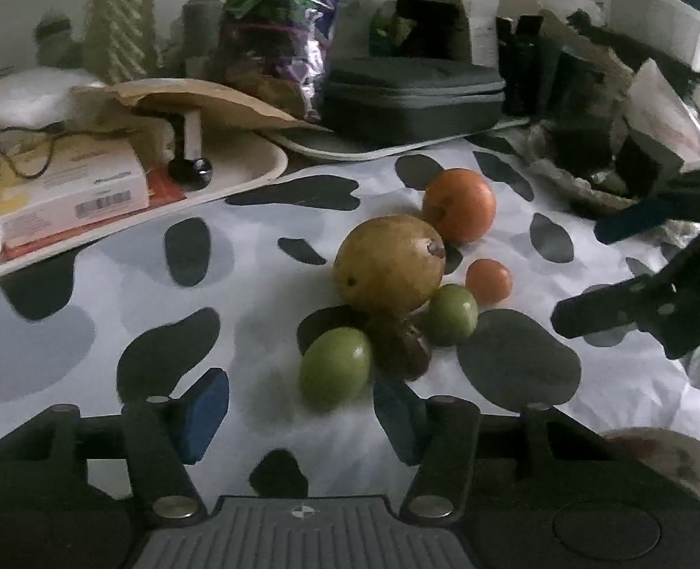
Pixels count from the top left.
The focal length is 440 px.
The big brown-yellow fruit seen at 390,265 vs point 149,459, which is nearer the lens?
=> point 149,459
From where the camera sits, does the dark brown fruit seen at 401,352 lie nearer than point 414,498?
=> no
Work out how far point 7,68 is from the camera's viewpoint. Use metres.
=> 0.539 m
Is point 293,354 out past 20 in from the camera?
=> no
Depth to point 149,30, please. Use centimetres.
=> 33.0 cm
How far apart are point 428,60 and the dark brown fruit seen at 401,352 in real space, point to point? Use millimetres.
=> 397 mm
